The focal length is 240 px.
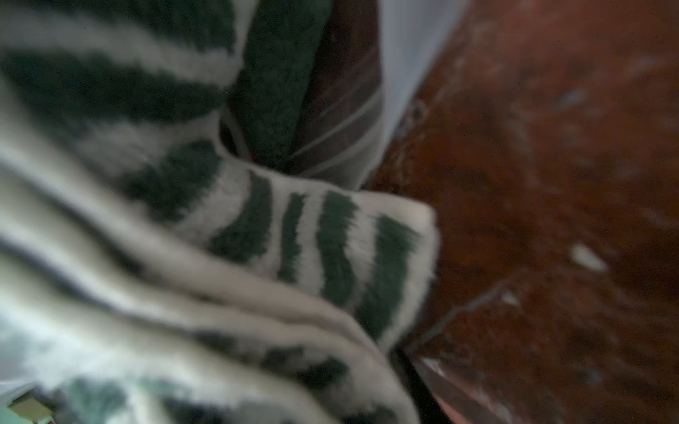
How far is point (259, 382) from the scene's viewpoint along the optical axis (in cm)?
4.5

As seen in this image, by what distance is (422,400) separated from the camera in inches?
2.50

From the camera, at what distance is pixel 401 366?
2.91 inches
